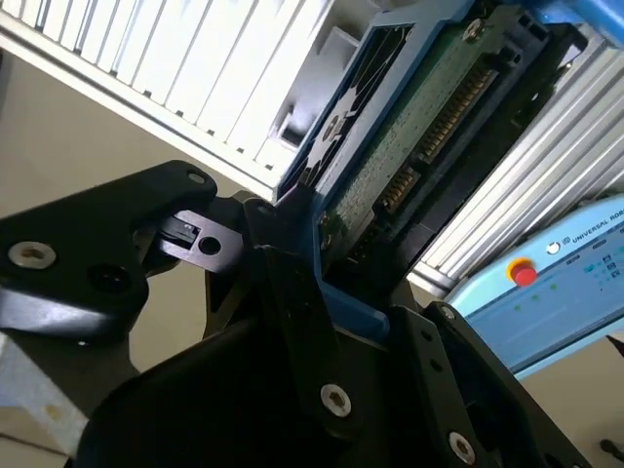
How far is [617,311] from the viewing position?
0.555m

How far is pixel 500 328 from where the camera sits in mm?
556

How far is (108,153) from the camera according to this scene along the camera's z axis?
131.3 centimetres

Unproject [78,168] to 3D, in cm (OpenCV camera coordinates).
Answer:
(-81.5, -22.4, 134.6)

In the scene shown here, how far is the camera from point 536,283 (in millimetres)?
521

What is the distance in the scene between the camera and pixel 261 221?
116 mm

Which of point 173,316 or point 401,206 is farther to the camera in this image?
point 173,316

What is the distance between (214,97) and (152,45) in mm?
83

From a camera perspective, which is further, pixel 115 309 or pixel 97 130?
pixel 97 130

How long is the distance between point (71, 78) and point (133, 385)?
1.577 ft

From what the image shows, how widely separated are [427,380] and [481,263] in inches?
20.12

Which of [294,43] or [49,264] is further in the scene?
[294,43]

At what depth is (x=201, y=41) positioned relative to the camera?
41.7cm

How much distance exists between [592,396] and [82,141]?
95.23 inches

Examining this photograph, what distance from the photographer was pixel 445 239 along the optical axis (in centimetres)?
52.6

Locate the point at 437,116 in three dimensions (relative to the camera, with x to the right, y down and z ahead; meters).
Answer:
(0.034, -0.031, 0.102)

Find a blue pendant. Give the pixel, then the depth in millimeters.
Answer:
[546, 283], 522 millimeters

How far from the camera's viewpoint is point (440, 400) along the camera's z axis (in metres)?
0.078
